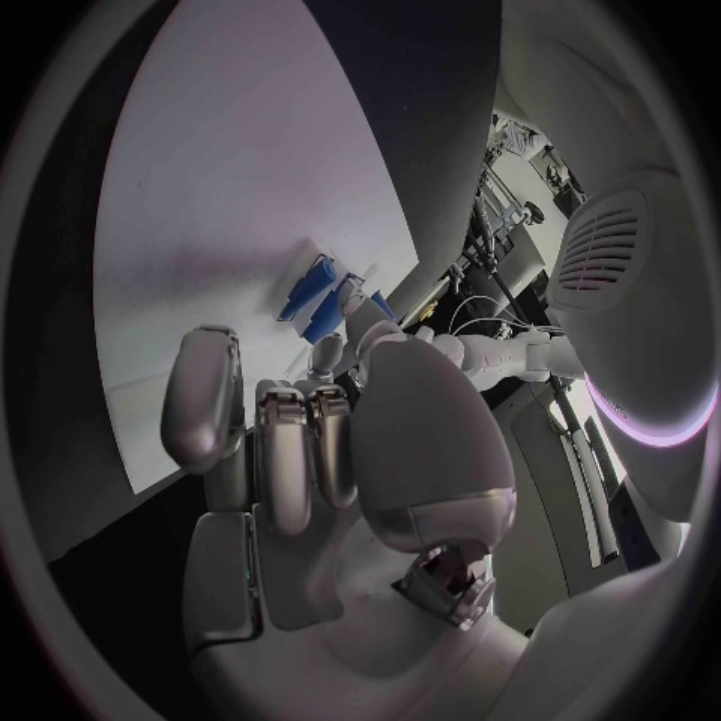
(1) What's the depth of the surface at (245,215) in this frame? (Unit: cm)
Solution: 7.9 centimetres
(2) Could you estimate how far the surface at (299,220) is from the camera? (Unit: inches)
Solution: 4.2 inches
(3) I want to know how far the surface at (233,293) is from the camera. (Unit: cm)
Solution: 10.9 centimetres
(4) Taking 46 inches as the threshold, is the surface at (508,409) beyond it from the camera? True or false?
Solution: true
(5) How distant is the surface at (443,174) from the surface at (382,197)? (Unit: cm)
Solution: 9.7 centimetres
